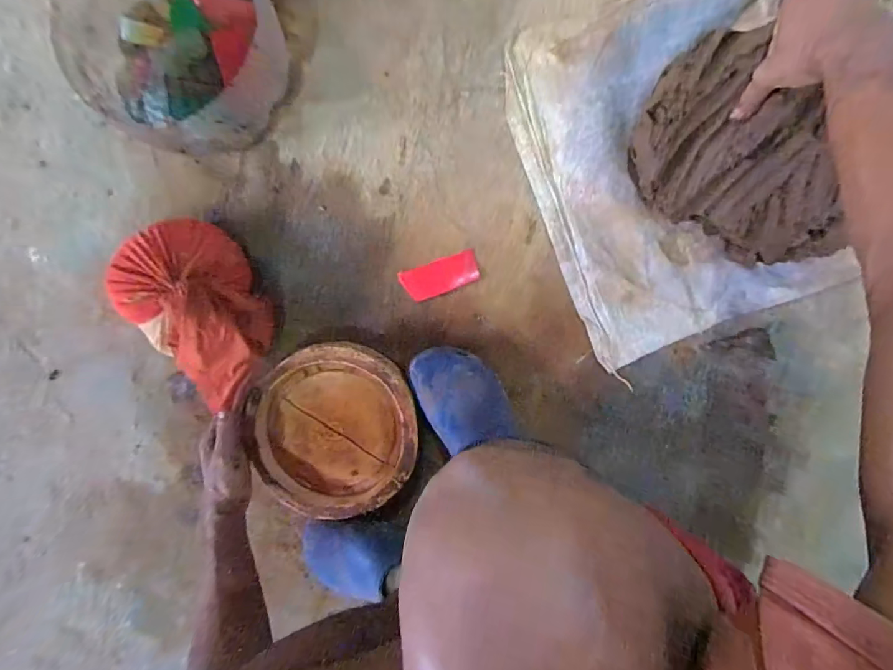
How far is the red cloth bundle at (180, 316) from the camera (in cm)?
58.1
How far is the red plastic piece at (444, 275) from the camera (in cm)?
62.8
